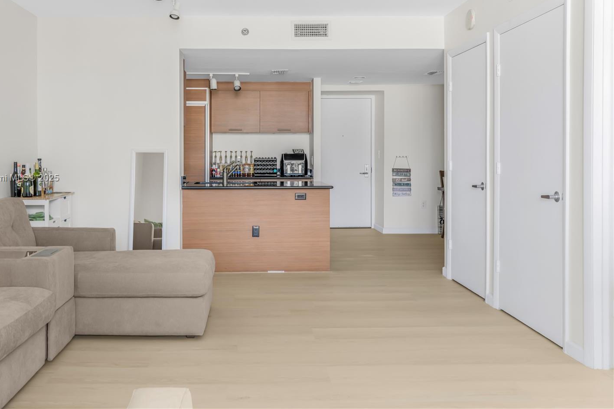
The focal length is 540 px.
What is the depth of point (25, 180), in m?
5.02
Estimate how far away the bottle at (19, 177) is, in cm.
498.0
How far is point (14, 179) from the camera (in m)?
4.98
